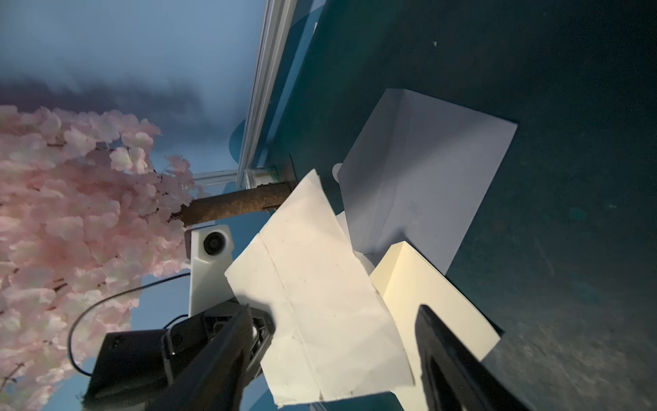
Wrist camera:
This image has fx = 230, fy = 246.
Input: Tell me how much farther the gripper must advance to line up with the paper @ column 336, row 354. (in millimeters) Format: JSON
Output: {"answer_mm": 25}
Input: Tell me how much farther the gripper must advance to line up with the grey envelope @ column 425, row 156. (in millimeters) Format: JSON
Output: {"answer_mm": 156}
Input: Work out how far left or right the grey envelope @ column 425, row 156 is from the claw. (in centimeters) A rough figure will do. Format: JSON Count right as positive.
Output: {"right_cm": 9}
